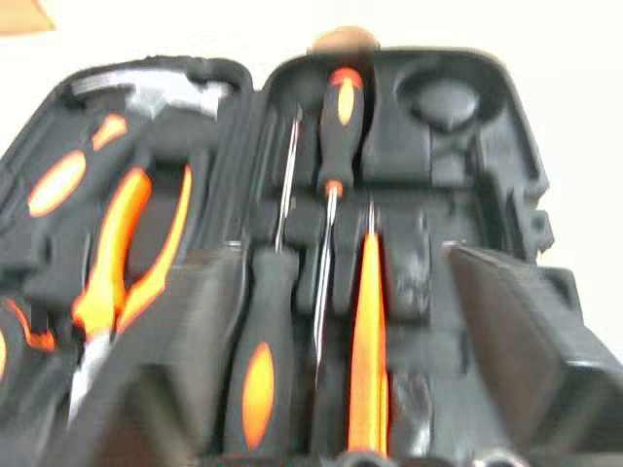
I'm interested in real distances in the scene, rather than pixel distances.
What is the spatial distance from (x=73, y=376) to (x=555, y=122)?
0.895 ft

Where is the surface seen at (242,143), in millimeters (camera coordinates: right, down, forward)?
(-37, -48, 204)

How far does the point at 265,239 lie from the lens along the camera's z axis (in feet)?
0.58

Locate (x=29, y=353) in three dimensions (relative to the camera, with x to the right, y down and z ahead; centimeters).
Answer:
(-11.5, 4.9, 15.6)

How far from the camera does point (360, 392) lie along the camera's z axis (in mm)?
135

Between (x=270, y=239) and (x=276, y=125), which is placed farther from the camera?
(x=276, y=125)

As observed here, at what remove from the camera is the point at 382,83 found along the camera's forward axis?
0.22 metres

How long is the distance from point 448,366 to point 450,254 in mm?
44

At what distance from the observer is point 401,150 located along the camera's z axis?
195 millimetres

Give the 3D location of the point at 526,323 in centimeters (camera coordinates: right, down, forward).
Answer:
(4.1, 1.7, 7.4)

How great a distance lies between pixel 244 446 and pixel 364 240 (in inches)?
3.66

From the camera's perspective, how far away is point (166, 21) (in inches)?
12.65

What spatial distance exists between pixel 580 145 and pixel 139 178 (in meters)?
0.24

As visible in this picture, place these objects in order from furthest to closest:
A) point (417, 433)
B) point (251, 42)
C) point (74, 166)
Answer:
point (251, 42)
point (74, 166)
point (417, 433)

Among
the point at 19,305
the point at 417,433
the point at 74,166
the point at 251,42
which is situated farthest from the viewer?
the point at 251,42

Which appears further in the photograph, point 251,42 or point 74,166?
point 251,42

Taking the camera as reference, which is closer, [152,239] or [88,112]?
[152,239]

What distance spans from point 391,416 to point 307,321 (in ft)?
0.16

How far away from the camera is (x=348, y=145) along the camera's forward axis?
19.9cm

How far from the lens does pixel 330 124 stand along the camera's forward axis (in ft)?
0.68

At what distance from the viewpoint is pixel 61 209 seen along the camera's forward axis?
0.629 feet

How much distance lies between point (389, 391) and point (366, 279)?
0.04 metres

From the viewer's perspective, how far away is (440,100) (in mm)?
214
